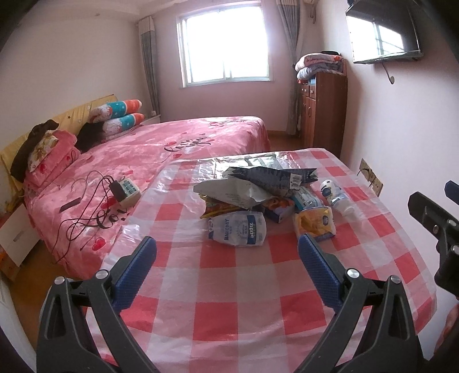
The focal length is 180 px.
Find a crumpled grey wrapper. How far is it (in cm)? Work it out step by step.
Position in the image: (229, 193)
Endpoints: (229, 204), (237, 178)
Apparent size = √((237 - 229)² + (204 - 178)²) = 27 px
Actual size ≈ 4.5 cm
Distance = focal length × actual size / apparent size = 180 × 4.5 / 27 = 30.0 cm
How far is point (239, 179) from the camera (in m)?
0.289
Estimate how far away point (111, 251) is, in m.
0.244
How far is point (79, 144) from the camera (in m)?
1.453
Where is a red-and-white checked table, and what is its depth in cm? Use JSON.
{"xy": [243, 287], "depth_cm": 21.1}
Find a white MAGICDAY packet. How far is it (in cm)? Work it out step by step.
Position in the image: (238, 229)
Endpoints: (208, 230), (266, 228)
Apparent size = √((266 - 208)² + (230 - 228)²) = 58 px
Actual size ≈ 9.3 cm
Distance = focal length × actual size / apparent size = 180 × 9.3 / 58 = 28.9 cm
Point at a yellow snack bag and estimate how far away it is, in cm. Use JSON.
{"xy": [315, 225], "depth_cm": 25.9}
